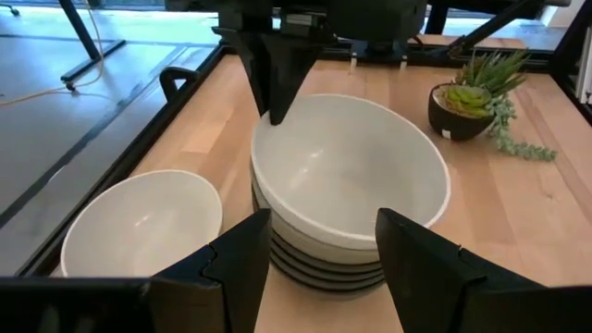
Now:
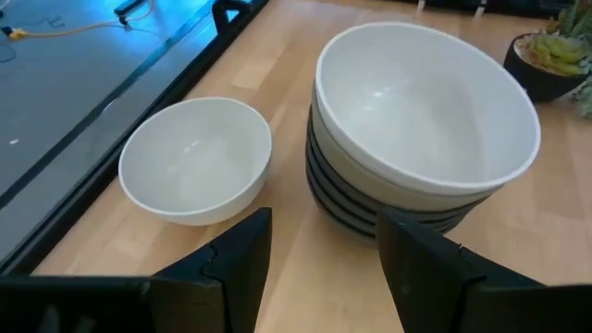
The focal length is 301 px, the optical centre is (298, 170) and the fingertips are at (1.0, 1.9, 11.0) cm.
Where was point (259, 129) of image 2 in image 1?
[209, 198]
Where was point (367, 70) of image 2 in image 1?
[304, 137]
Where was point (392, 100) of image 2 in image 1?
[327, 159]
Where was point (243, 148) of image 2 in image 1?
[195, 217]
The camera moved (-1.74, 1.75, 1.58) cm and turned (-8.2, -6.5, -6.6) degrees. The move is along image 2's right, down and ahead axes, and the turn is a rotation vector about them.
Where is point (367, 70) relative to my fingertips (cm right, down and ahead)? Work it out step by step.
Match in image 1: (304, 137)
Lens distortion: small
With the camera's turn undone = (304, 137) rotated by (8.2, 6.5, 6.6) degrees = (345, 95)
Parallax in y = 95 - 70 = 25 px
Pixels from centre = 95 - 170 = -75 px
Depth = (focal length * move down - pixels from centre * move ahead) / parallax = (301 * 1.75 - (-75) * 1.58) / 25 = (526.75 - (-118.5)) / 25 = 645.25 / 25 = 25.8 cm
Right of the camera = (x - centre x) * depth / focal length = (367 - 298) * 25.8 / 301 = 5.9 cm
Down from the camera = (y - centre y) * depth / focal length = (70 - 170) * 25.8 / 301 = -8.6 cm
From the fingertips = (right, down, depth) - fingertips = (5.9, -8.6, 25.8) - (1.0, 1.9, 11.0) = (4.9, -10.5, 14.8) cm
Between the fingers? no
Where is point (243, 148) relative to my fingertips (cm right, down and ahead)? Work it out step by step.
Match in image 1: (195, 217)
Lens distortion: small
With the camera's turn undone = (195, 217) rotated by (8.2, 6.5, 6.6) degrees = (231, 163)
Parallax in y = 163 - 148 = 15 px
Pixels from centre = 163 - 170 = -7 px
Depth = (focal length * move down - pixels from centre * move ahead) / parallax = (301 * 1.75 - (-7) * 1.58) / 15 = (526.75 - (-11.06)) / 15 = 537.81 / 15 = 35.9 cm
Right of the camera = (x - centre x) * depth / focal length = (243 - 298) * 35.9 / 301 = -6.6 cm
Down from the camera = (y - centre y) * depth / focal length = (148 - 170) * 35.9 / 301 = -2.6 cm
From the fingertips = (right, down, depth) - fingertips = (-6.6, -2.6, 35.9) - (1.0, 1.9, 11.0) = (-7.6, -4.5, 24.9) cm
Between the fingers? no
